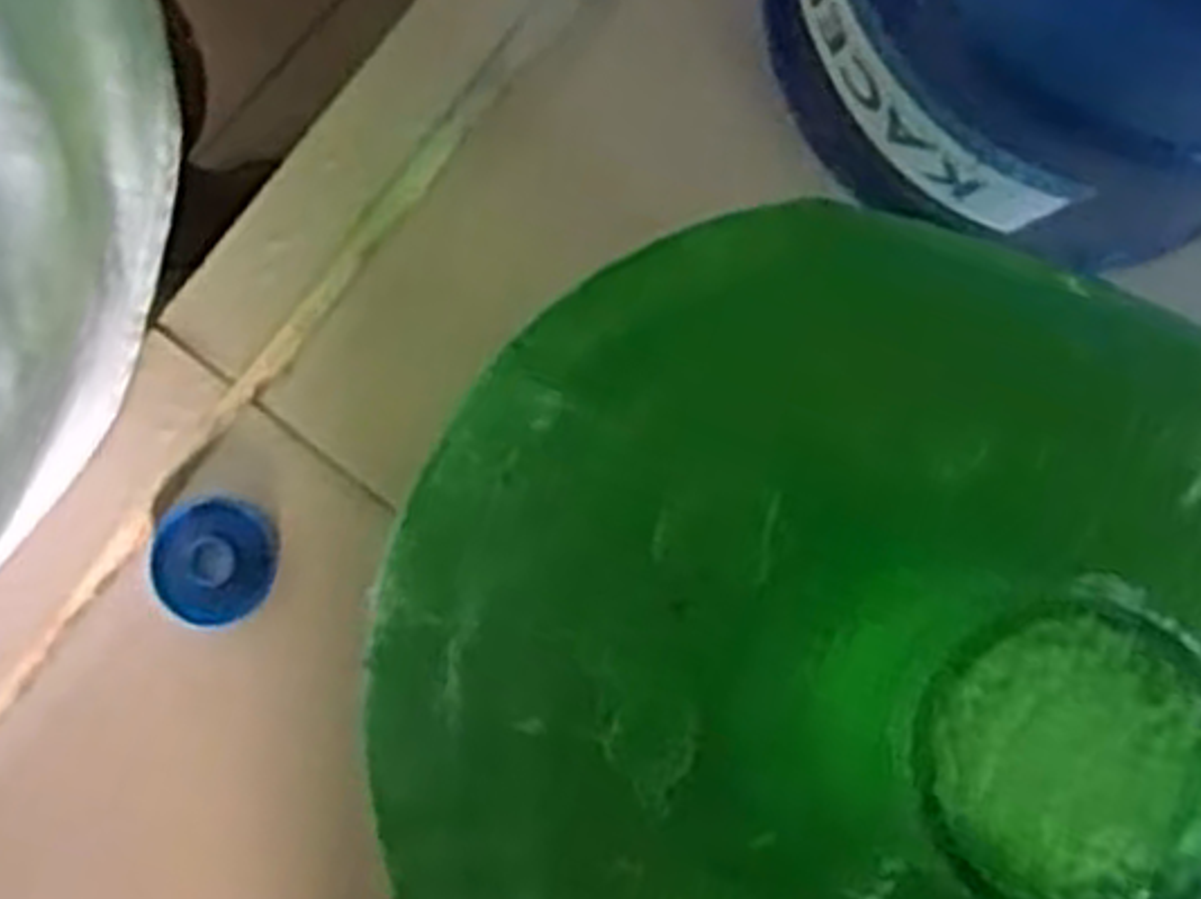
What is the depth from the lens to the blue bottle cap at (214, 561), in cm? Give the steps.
Edges: (213, 494), (213, 628)
Real span across the view ≈ 6.1 cm
Apparent span = 628 − 494 = 134 px
Focal length ≈ 1660 px
Depth = focal length × real span ÷ apparent span = 1660 × 6.1 ÷ 134 = 75.6 cm
